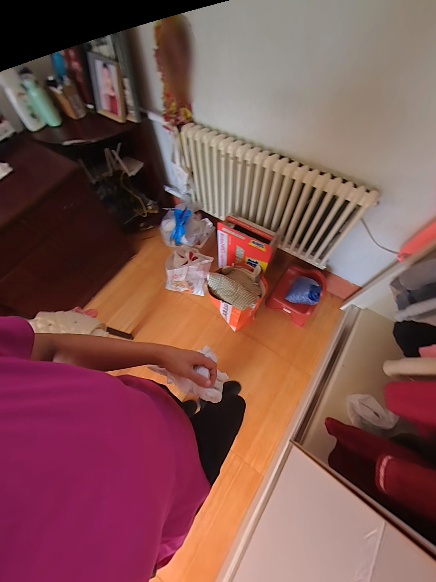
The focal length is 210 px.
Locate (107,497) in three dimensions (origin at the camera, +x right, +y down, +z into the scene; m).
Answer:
(-0.100, 0.187, 0.193)

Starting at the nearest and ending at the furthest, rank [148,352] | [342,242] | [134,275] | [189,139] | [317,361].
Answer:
1. [148,352]
2. [189,139]
3. [342,242]
4. [317,361]
5. [134,275]

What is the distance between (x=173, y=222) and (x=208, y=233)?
0.26 metres

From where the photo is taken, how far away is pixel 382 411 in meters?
1.01

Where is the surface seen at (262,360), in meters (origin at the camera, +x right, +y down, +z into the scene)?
(0.292, 0.460, 1.399)

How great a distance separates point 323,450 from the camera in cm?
100.7

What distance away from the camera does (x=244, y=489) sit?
1106mm

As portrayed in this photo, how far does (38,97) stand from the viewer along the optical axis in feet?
3.24

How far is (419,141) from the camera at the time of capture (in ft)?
4.34

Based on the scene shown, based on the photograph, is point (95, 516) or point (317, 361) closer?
point (95, 516)

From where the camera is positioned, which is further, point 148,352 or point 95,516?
point 148,352

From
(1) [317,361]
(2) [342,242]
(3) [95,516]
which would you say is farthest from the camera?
(1) [317,361]

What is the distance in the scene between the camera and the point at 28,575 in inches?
5.31

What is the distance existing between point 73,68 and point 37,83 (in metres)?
0.18

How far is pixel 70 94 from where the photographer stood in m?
0.99

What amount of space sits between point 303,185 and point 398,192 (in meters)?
0.45

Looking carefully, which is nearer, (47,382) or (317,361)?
(47,382)

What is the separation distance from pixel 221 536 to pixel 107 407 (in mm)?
1327

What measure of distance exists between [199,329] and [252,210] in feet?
2.76

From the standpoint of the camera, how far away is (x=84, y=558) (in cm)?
15.9

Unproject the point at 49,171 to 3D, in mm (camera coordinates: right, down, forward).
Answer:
(-862, -612, 1085)

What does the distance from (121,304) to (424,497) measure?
162.9 centimetres

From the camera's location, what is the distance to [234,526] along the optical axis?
1.04 meters
